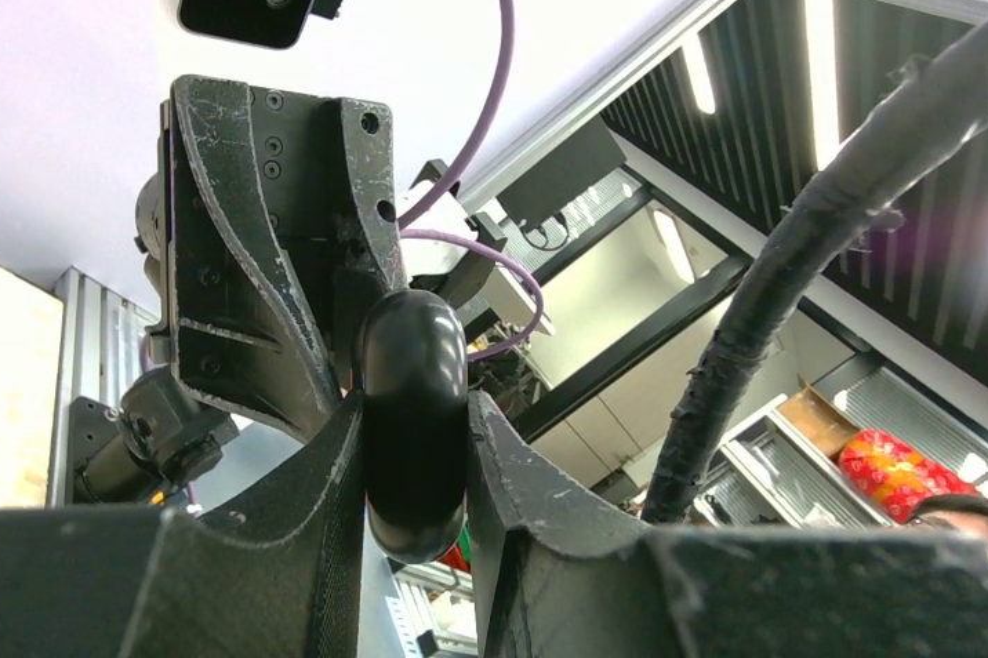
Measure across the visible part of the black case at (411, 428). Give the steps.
Actual span ≈ 6.3 cm
Edges: (411, 290), (411, 562)
Span in pixels = 562 − 290 = 272 px
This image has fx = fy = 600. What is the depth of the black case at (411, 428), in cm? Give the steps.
Depth = focal length × actual span ÷ span in pixels = 600 × 6.3 ÷ 272 = 13.9 cm
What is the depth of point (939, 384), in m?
3.222
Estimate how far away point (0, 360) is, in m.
0.531
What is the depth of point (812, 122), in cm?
297.7
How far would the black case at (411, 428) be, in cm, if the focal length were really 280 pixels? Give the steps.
Depth = focal length × actual span ÷ span in pixels = 280 × 6.3 ÷ 272 = 6.5 cm
